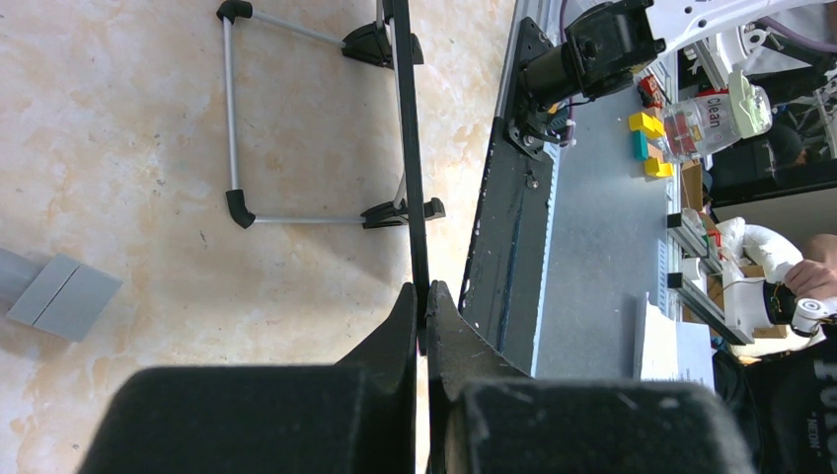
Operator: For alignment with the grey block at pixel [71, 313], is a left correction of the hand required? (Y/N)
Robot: Y
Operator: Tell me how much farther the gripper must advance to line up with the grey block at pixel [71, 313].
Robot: Approximately 0.015 meters
